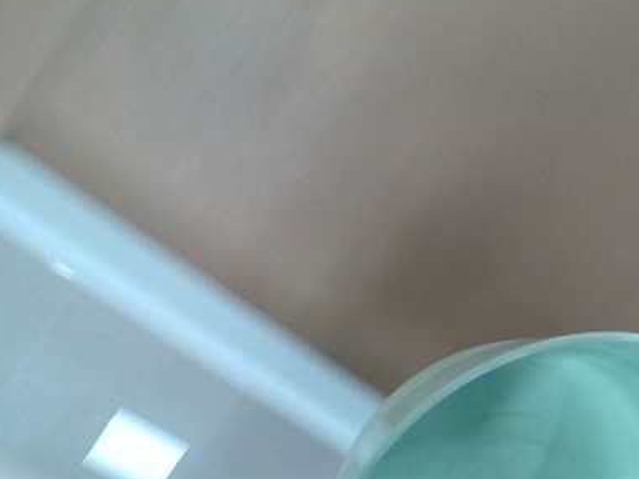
Give the depth of the point at (70, 112) relative to the camera. (Unit: metres) Just the number.
Answer:
0.34
The point at (24, 72) — depth in metres? Just the number.
Answer:
0.34
What distance separates the point at (25, 150) from the camera in metres? Just the number.
Answer:
0.34
At what distance from the camera does the point at (262, 117) appear in metres? Just the number.
Answer:
0.34
Tell me how far into the scene the point at (202, 57) sits, measured from the camera. (Unit: metres) Just the number.
Answer:
0.34
